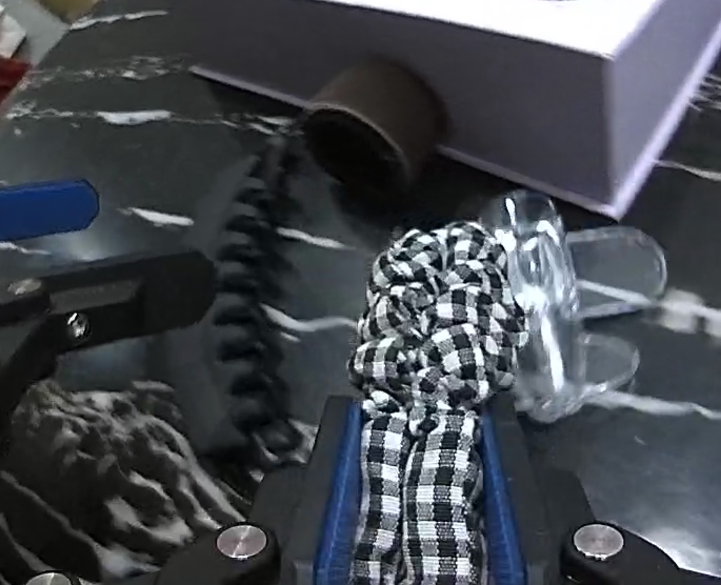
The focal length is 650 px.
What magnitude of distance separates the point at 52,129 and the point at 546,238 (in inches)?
11.33

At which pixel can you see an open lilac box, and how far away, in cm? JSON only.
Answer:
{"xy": [507, 74], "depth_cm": 16.6}

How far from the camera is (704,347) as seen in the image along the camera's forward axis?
0.495 feet

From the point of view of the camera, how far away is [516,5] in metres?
0.25

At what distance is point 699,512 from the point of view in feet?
0.42

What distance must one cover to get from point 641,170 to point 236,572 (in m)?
0.17

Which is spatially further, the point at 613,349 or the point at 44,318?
the point at 613,349

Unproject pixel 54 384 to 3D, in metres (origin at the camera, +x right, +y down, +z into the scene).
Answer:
(-0.112, 0.035, 0.217)

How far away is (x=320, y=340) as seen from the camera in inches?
7.54

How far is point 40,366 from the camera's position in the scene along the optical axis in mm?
112

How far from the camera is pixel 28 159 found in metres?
0.32

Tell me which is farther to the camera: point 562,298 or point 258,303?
point 258,303

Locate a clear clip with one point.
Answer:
(553,283)

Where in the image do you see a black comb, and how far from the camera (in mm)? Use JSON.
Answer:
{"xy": [249, 328], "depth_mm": 190}

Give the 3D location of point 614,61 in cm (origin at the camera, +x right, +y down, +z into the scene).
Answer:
(6.1, -5.6, 14.1)

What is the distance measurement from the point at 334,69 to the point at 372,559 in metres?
0.18

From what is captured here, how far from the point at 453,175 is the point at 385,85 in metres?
0.04

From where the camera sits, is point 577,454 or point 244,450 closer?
point 577,454

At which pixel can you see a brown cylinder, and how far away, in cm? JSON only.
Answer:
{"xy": [371, 125], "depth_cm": 18.5}

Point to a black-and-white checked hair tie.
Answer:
[433, 369]

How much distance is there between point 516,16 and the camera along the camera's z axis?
9.83 inches

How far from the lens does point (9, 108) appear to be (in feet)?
1.22
